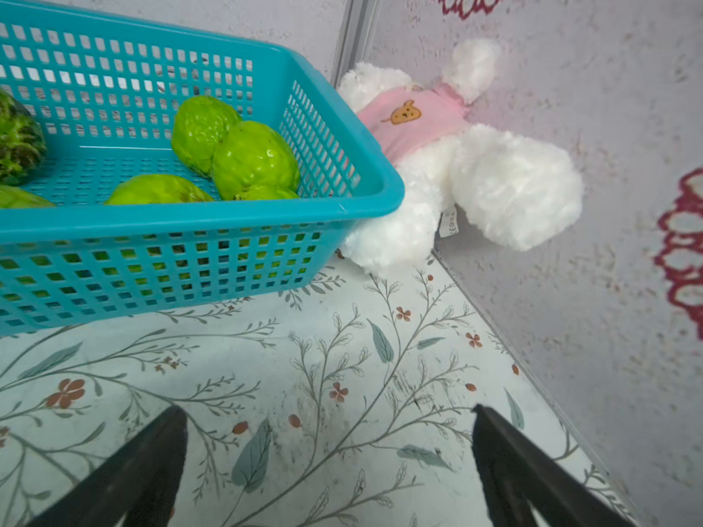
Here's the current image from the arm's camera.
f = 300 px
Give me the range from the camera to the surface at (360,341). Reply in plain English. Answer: Roughly 231 mm from the viewpoint.
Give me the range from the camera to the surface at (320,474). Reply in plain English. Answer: Roughly 167 mm from the viewpoint.
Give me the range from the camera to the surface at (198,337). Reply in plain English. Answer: Roughly 194 mm from the viewpoint.
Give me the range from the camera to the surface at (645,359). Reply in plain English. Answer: Roughly 226 mm from the viewpoint.
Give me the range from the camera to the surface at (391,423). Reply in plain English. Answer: Roughly 198 mm from the viewpoint.
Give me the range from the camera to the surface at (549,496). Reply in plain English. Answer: Roughly 68 mm from the viewpoint.
